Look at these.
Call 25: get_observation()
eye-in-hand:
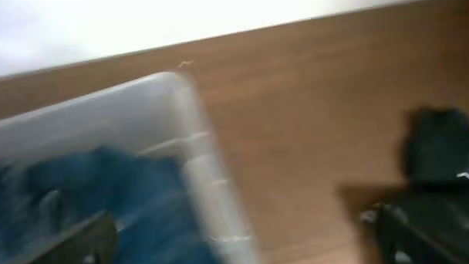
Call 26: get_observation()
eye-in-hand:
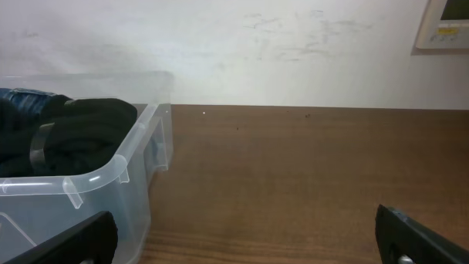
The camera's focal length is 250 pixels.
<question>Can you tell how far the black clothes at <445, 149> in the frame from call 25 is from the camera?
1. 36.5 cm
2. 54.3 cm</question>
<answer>1</answer>
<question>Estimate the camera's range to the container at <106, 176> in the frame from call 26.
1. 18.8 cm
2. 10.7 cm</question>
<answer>1</answer>
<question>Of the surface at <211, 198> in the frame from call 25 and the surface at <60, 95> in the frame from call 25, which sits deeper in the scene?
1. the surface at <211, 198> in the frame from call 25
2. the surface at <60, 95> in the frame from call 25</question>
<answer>2</answer>
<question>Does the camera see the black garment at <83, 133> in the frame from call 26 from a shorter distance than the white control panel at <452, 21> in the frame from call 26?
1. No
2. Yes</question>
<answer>2</answer>
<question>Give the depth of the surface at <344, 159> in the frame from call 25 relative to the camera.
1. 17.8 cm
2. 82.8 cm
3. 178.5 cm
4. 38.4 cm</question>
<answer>4</answer>
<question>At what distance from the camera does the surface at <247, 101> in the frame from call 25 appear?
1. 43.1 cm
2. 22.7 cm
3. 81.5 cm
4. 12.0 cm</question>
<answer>1</answer>
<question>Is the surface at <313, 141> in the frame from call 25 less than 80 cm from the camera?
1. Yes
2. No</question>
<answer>1</answer>
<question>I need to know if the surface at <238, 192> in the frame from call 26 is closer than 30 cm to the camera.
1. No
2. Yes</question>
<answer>1</answer>
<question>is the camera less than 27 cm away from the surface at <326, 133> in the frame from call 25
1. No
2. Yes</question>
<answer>1</answer>
